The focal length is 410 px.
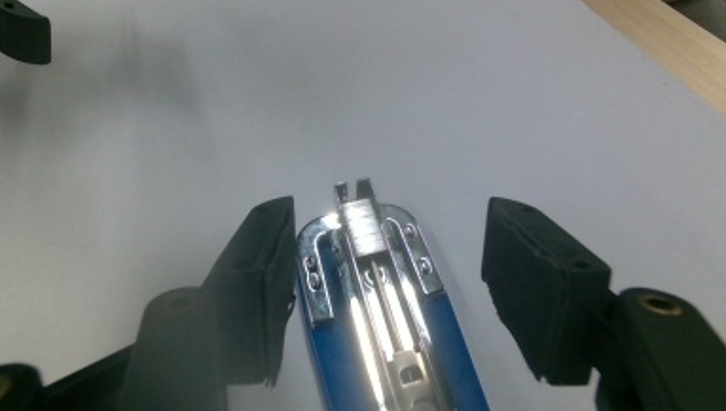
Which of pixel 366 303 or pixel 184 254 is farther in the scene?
pixel 184 254

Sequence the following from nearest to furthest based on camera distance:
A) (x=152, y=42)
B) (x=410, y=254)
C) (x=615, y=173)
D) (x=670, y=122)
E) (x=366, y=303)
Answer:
1. (x=366, y=303)
2. (x=410, y=254)
3. (x=615, y=173)
4. (x=670, y=122)
5. (x=152, y=42)

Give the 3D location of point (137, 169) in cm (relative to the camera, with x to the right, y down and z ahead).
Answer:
(-12.1, -1.9, 21.7)

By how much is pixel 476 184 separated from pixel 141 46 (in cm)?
24.9

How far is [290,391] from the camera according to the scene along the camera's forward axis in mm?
152

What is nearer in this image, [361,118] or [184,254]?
[184,254]

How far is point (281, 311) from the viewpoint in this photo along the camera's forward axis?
0.080 meters

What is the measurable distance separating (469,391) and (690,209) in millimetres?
151

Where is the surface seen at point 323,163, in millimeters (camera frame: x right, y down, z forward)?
(-21, -22, 220)

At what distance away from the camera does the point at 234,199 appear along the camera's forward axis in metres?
0.206

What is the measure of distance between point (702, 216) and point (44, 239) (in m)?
0.314

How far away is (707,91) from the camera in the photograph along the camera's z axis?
28.5 centimetres

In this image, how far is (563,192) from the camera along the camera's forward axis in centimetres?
20.9

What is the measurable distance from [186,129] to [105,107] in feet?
0.195

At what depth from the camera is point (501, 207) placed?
0.307 feet

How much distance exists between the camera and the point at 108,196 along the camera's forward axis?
20.7cm

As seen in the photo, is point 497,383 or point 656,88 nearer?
point 497,383

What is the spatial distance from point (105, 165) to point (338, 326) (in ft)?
0.529

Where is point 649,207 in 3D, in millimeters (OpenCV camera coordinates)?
(140, 1, 204)

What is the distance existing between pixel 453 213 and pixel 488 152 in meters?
0.047

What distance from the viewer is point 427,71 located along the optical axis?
10.61 inches

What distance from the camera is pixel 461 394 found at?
13.8 cm

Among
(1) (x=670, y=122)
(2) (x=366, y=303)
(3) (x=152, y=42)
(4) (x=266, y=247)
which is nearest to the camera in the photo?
(4) (x=266, y=247)
